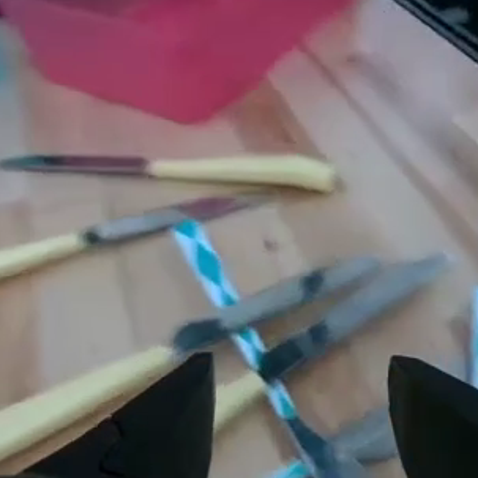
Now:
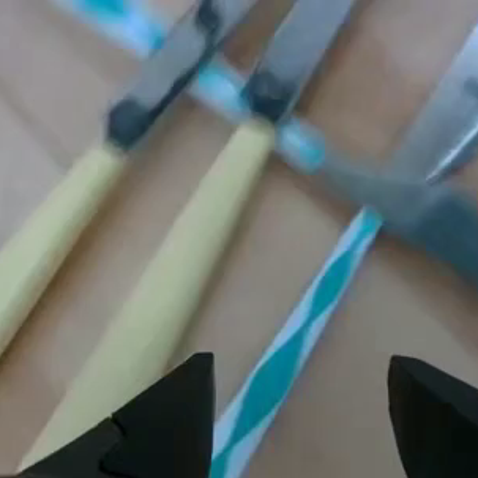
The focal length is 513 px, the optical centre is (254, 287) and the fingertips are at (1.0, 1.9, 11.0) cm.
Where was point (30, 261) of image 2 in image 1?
[91, 391]
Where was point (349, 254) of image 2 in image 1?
out of view
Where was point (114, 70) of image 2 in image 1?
[195, 307]
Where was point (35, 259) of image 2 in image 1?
[95, 391]
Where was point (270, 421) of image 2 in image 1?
out of view
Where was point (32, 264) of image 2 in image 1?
[91, 393]
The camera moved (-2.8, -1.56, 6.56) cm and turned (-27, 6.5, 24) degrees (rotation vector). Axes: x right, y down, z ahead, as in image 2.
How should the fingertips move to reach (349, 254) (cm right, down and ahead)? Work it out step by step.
In image 1: out of view, so can't triangulate
Estimated depth ≈ 13.2 cm
Right of the camera = (x - centre x) × depth / focal length = (349 - 254) × 13.2 / 513 = 2.4 cm
Down from the camera = (y - centre y) × depth / focal length = (254 - 287) × 13.2 / 513 = -0.8 cm
From the fingertips = (right, down, depth) - fingertips = (2.4, -0.8, 13.2) - (1.0, 1.9, 11.0) = (1.4, -2.7, 2.2) cm
Between the fingers? no
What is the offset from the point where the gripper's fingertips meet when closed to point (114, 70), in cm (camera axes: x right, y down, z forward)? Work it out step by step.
In image 1: (195, 307)
Lens distortion: small, but the shift is too small to rely on once the turn is undone
Estimated depth ≈ 15.8 cm
Right of the camera = (x - centre x) × depth / focal length = (114 - 254) × 15.8 / 513 = -4.3 cm
Down from the camera = (y - centre y) × depth / focal length = (70 - 287) × 15.8 / 513 = -6.7 cm
From the fingertips = (right, down, depth) - fingertips = (-4.3, -6.7, 15.8) - (1.0, 1.9, 11.0) = (-5.3, -8.6, 4.8) cm
Between the fingers? no
